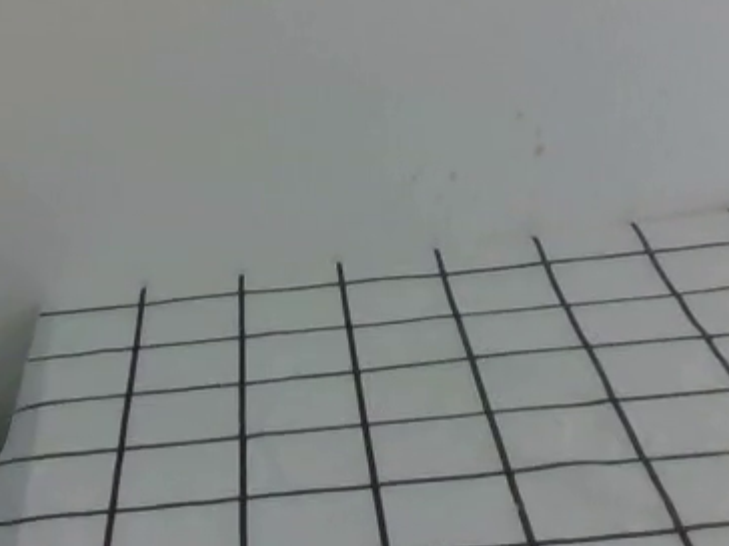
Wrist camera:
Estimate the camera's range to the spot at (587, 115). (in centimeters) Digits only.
60.3
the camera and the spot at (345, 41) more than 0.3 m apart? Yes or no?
Yes
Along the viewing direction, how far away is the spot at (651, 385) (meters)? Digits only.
0.511
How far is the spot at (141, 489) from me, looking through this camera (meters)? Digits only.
0.472
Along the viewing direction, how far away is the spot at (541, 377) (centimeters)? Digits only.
52.2
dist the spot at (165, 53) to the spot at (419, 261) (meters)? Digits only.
0.167
